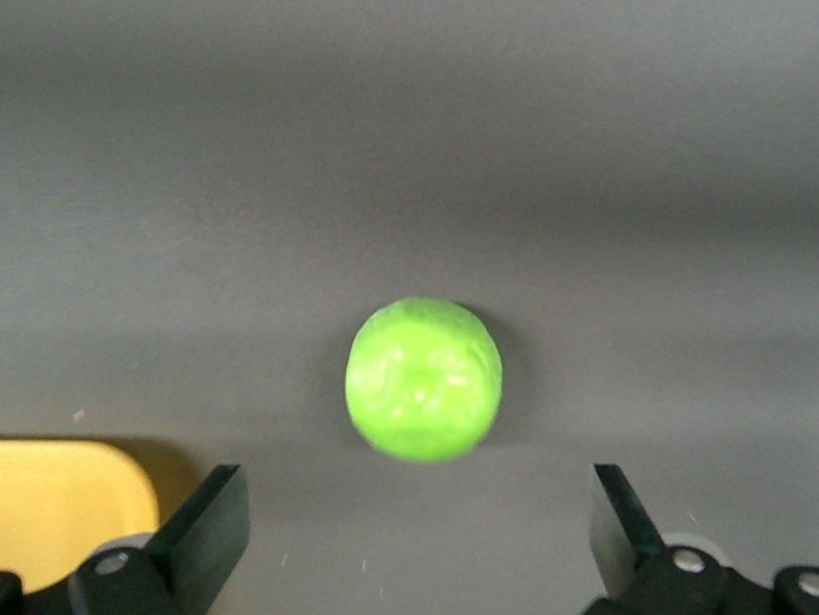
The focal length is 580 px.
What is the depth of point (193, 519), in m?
0.123
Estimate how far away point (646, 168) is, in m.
0.306
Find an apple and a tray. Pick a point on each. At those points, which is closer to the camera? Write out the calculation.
Apple: at (425, 377), depth ~ 23.6 cm
Tray: at (50, 496), depth ~ 30.6 cm
Compare the depths: 23.6 < 30.6
Answer: apple
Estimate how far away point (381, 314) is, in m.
0.257
